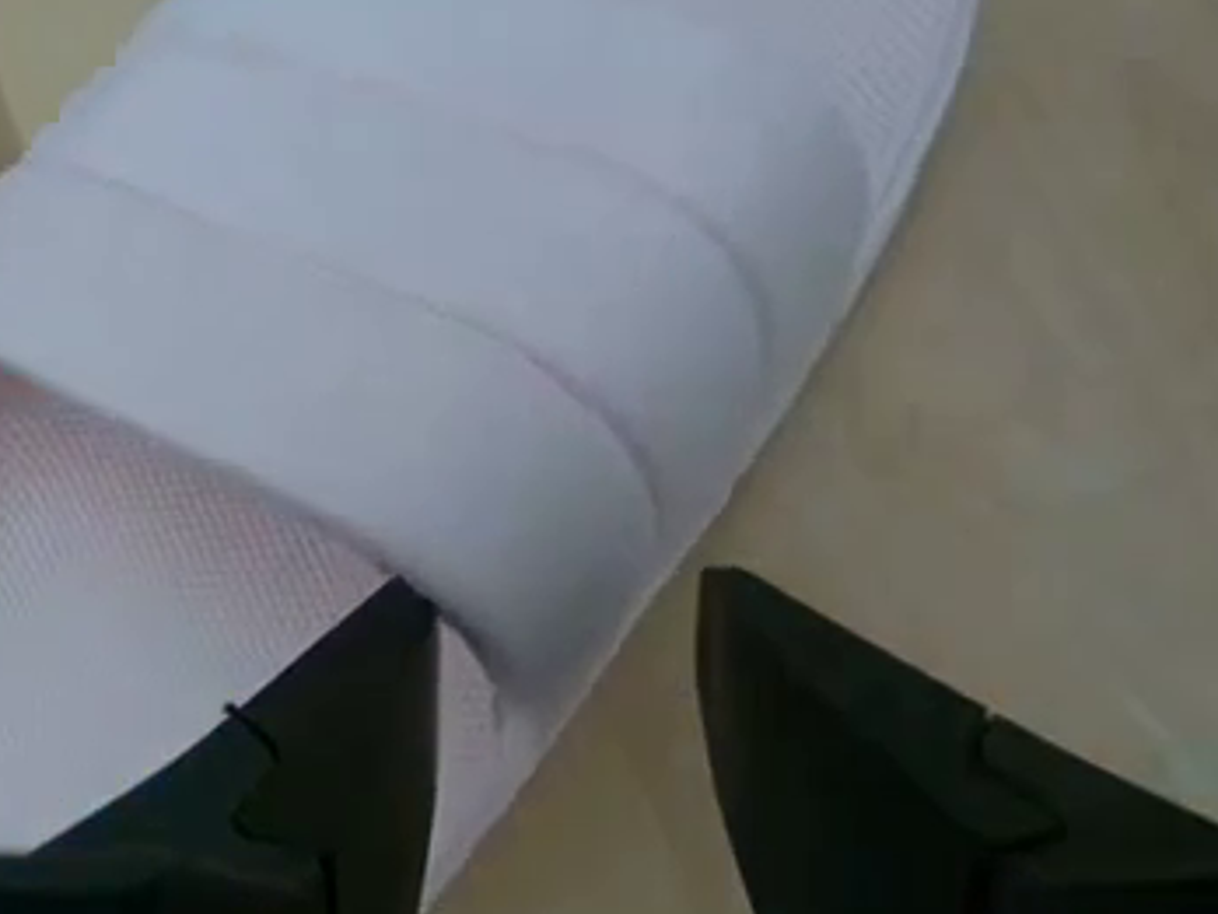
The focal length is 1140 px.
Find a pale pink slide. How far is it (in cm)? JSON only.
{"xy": [386, 299], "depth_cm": 12.9}
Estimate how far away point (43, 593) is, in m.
0.164
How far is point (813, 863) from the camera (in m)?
0.079
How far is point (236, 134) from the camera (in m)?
0.142
